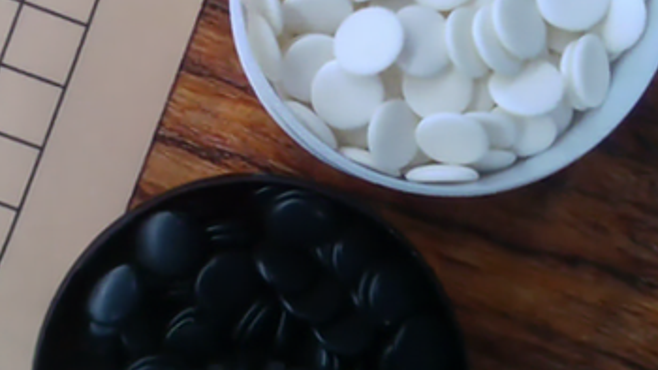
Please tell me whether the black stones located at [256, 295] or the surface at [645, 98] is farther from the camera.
surface at [645, 98]
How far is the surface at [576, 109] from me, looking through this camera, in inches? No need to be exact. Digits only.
11
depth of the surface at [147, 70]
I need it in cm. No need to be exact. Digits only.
29
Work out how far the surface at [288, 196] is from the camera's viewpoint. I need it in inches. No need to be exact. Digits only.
10
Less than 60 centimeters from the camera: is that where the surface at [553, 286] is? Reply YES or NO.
YES.
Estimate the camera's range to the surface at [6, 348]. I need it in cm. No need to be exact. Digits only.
28
